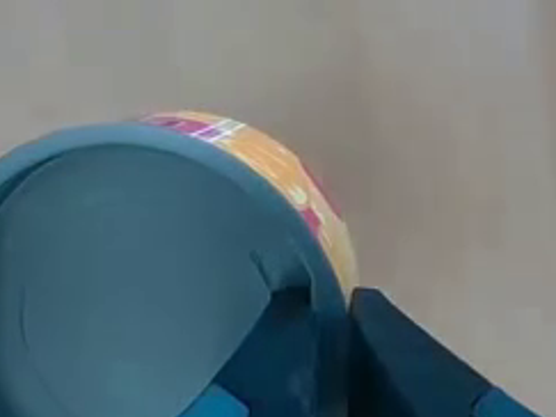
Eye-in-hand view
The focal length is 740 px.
Q1. What's the camera's distance to the point at (259, 299)? Answer in inches. Answer in a sentence.
A1. The camera is 4.4in from the point at (259, 299).

Q2. What's the camera's distance to the point at (152, 175)? Answer in inches. Answer in a sentence.
A2. The camera is 4.3in from the point at (152, 175).

Q3. What's the camera's distance to the point at (454, 1)? Answer in inches. Answer in a sentence.
A3. The camera is 7.7in from the point at (454, 1).

Q4. What's the camera's distance to the point at (431, 186)? Answer in inches. Answer in a sentence.
A4. The camera is 8.0in from the point at (431, 186).

Q5. What's the camera's distance to the point at (520, 347)? Answer in inches. Answer in a sentence.
A5. The camera is 8.1in from the point at (520, 347).

